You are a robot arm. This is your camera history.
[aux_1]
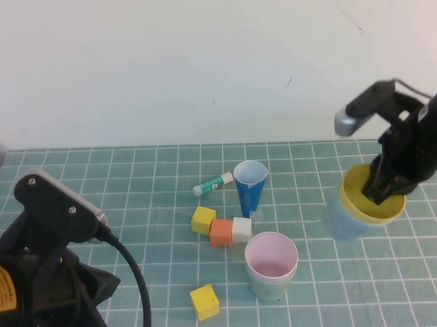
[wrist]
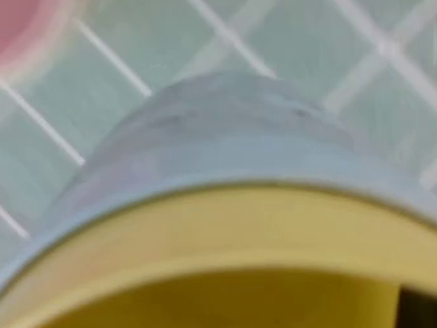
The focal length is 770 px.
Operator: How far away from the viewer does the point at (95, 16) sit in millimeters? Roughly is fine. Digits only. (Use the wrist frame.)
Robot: 322
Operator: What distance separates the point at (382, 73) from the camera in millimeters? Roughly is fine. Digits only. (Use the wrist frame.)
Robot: 340
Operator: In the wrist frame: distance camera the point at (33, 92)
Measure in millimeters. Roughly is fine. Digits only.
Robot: 329
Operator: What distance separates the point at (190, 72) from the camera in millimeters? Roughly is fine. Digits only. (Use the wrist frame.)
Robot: 328
